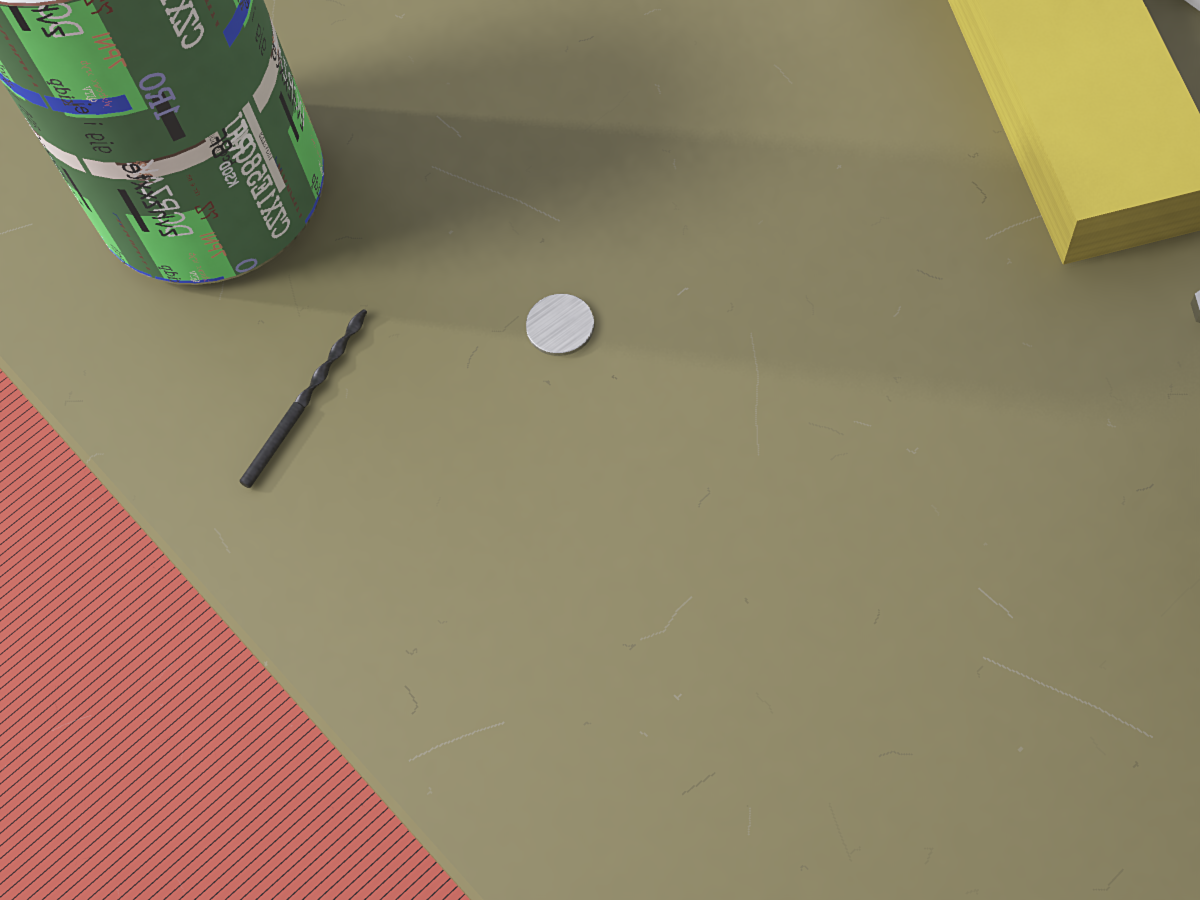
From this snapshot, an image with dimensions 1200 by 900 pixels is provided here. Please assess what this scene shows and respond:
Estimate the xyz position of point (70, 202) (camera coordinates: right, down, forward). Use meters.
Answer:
(-0.151, -0.071, 0.472)

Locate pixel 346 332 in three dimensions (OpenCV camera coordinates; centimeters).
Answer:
(-6.8, -3.2, 44.3)

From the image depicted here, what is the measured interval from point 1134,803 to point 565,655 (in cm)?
13.6

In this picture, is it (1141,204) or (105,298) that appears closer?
(1141,204)

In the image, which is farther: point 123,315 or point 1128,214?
point 123,315

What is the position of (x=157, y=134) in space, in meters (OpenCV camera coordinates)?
(-0.105, -0.075, 0.393)

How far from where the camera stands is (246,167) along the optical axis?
41.9 centimetres

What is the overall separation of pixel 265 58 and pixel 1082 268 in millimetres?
217

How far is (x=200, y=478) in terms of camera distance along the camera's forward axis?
430 millimetres

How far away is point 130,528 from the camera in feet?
4.80

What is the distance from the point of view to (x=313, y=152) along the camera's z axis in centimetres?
45.2

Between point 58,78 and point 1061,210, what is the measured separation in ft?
0.82

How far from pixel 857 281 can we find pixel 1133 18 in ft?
0.34

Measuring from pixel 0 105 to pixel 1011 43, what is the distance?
0.29 meters

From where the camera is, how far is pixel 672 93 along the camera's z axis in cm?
47.1

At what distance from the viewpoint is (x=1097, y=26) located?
17.47 inches

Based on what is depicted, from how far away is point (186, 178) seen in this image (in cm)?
41.0

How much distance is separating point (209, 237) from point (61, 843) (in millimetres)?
1041

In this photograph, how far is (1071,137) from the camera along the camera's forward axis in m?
0.43

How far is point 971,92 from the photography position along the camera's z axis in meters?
0.46
